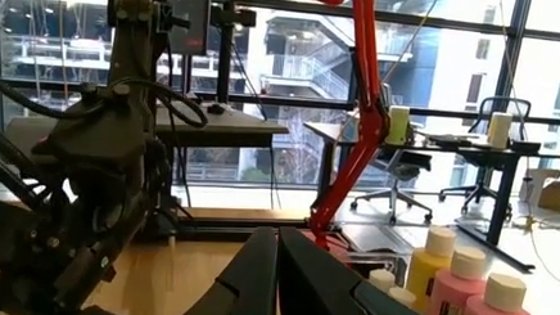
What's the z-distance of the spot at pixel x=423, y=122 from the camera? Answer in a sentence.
The distance between the lens and the spot at pixel x=423, y=122 is 12.8 feet.

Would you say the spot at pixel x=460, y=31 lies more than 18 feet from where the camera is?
no

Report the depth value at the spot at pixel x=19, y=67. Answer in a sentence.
The scene depth at the spot at pixel x=19, y=67 is 10.6 feet.

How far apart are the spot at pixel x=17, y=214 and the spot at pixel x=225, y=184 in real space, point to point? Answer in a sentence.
The actual distance between the spot at pixel x=17, y=214 and the spot at pixel x=225, y=184 is close to 11.3 feet.

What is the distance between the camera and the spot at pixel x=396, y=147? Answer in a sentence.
In camera coordinates, the spot at pixel x=396, y=147 has a depth of 8.6 feet.

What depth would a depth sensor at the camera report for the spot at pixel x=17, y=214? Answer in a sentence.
The distance from the camera to the spot at pixel x=17, y=214 is 0.8 feet.

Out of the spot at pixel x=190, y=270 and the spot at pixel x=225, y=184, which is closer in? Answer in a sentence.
Checking the spot at pixel x=190, y=270 against the spot at pixel x=225, y=184, the one with less depth is the spot at pixel x=190, y=270.

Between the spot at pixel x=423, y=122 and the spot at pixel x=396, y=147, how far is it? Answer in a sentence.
A straight line from the spot at pixel x=396, y=147 to the spot at pixel x=423, y=122 would be 4.7 feet long.

